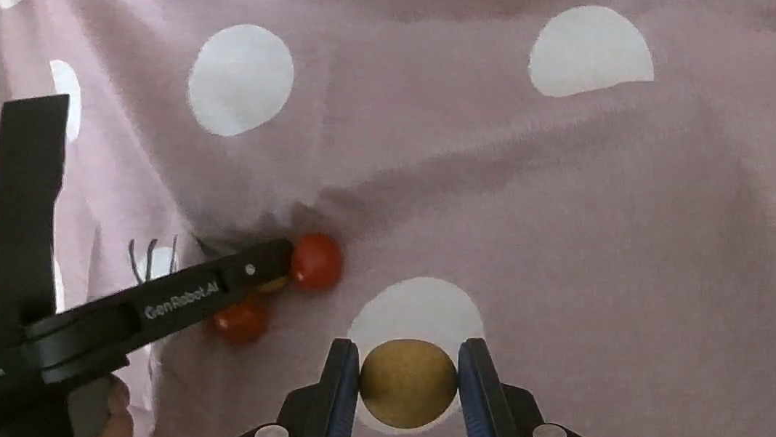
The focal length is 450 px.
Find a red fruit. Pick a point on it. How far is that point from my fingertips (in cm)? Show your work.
Where the fingertips would meet: at (412, 359), depth ≈ 12.9 cm
Red fruit: at (318, 262), depth ≈ 21.5 cm
Ahead = object depth - fingertip depth = 21.5 - 12.9 = 8.6 cm
Right of the fingertips ≈ -4.5 cm
Down from the fingertips ≈ -2.4 cm
Distance = sqrt(ahead^2 + right^2 + down^2) = sqrt(8.6^2 + (-4.5)^2 + (-2.4)^2) = 10.0 cm
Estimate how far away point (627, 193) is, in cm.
16.5
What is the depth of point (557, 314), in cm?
16.6
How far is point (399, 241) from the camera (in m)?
0.214
